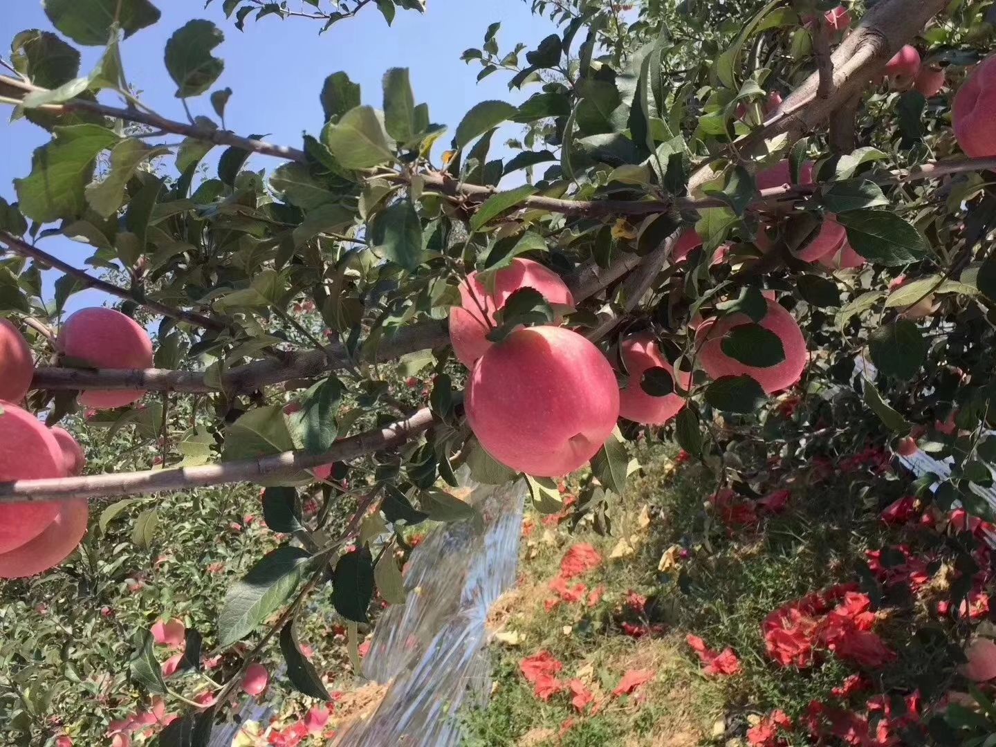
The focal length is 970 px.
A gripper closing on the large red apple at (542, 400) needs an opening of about 9.4 centimetres.
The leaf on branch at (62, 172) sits 52.1 centimetres from the camera.
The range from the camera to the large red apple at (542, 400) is 59.8 centimetres.
